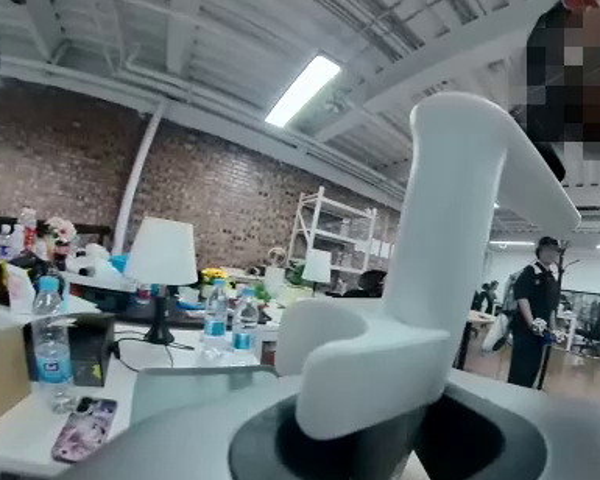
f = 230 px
distance camera to the spot at 474,352	8.6 ft
distance camera to the spot at 292,214	11.3 ft
front-most of the spot at 229,180, the spot at 218,58	the spot at 218,58
camera range to the spot at 334,212	11.5 ft
estimated depth of the spot at 226,175	10.2 ft
range to the spot at 293,92	6.1 ft
